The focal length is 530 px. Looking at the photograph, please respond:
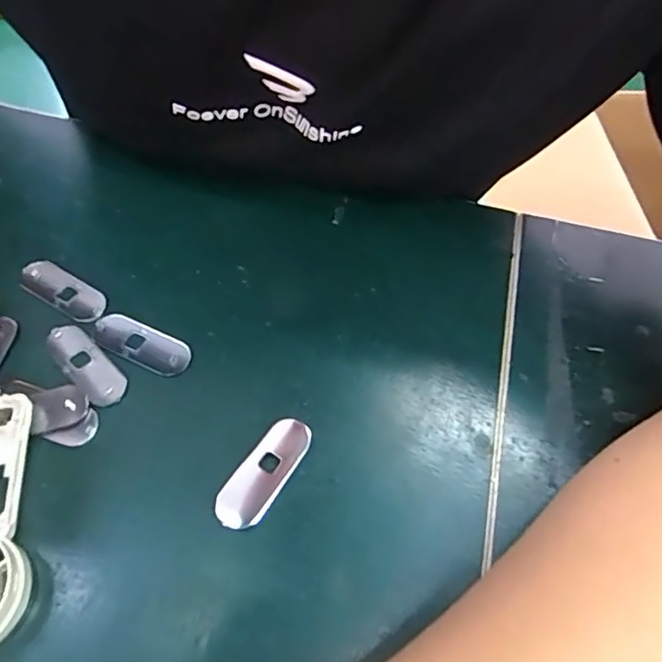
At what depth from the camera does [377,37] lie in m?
0.210

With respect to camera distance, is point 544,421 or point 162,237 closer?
point 544,421

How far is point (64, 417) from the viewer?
0.758 ft

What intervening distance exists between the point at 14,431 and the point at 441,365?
0.627 ft

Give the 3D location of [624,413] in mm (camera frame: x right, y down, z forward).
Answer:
(134, 38, 244)

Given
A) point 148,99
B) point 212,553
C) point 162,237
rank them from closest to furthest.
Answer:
point 212,553 → point 148,99 → point 162,237

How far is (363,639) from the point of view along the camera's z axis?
0.196 metres

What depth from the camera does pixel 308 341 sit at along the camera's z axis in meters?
0.262

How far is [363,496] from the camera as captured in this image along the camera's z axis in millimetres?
226

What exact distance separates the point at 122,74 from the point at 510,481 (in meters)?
0.255

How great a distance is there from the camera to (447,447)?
23.6 cm

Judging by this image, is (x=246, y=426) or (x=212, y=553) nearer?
(x=212, y=553)

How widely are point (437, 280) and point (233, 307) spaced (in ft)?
0.360

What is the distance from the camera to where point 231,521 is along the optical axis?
21.1 cm

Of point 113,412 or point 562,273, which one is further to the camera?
point 562,273

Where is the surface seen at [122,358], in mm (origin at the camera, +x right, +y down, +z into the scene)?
(-98, 13, 251)

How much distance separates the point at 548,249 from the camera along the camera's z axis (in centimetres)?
29.4

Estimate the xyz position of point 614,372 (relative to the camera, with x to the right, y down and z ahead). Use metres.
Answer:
(0.135, 0.020, 0.255)

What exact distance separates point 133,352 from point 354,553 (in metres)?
0.136

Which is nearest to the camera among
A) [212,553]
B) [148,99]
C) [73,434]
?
[212,553]

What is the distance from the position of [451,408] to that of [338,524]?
0.073 meters

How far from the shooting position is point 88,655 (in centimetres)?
18.7
